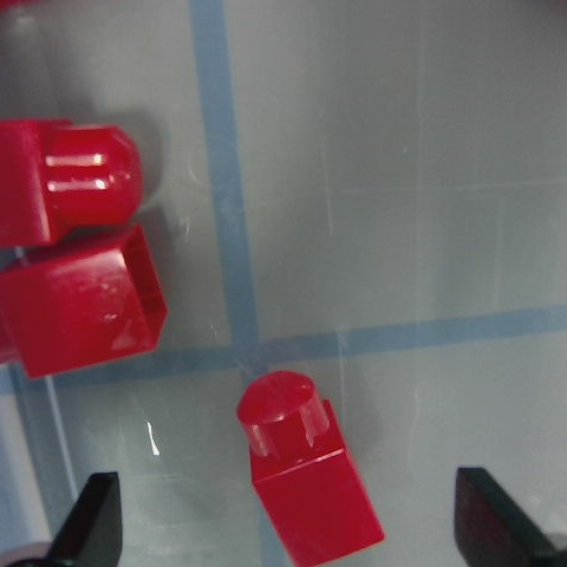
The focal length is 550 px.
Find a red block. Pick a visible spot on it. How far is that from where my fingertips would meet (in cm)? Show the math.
Where the fingertips would meet: at (284, 482), depth ≈ 16.0 cm
Red block: at (305, 478), depth ≈ 16.5 cm
Ahead = object depth - fingertip depth = 16.5 - 16.0 = 0.5 cm
Right of the fingertips ≈ 0.7 cm
Down from the fingertips ≈ 0.1 cm
Distance = sqrt(ahead^2 + right^2 + down^2) = sqrt(0.5^2 + 0.7^2 + 0.1^2) = 0.9 cm
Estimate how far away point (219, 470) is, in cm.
20.9
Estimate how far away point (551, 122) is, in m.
0.176
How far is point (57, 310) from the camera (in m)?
0.146
